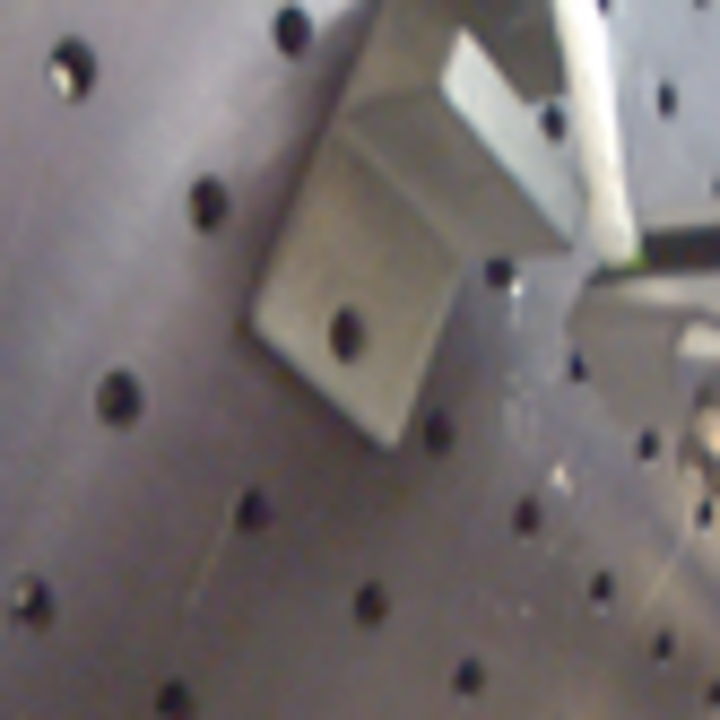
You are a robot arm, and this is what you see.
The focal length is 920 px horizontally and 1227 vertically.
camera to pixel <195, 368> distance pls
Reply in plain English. Measured from the camera, pixel <195, 368> is 13.3 centimetres away.
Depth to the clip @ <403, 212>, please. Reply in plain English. From where the picture was taken, the clip @ <403, 212> is about 14.7 centimetres away.
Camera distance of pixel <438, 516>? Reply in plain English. Pixel <438, 516> has a depth from the camera of 15.8 centimetres.
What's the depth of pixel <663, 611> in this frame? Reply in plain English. Seen from the camera, pixel <663, 611> lies at a depth of 19.2 centimetres.
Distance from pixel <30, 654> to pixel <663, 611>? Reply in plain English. The 3D distance between pixel <663, 611> and pixel <30, 654> comes to 13.4 centimetres.
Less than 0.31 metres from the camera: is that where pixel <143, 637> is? yes
